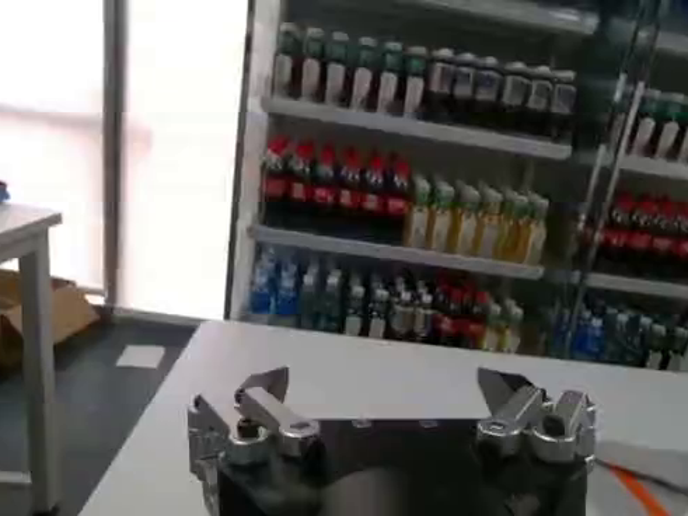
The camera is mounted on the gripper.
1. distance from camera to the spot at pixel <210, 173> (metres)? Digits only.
1.90
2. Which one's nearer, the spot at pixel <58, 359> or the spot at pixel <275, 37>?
spot at pixel <275, 37>
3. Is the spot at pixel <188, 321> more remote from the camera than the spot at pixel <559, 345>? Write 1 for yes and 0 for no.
1
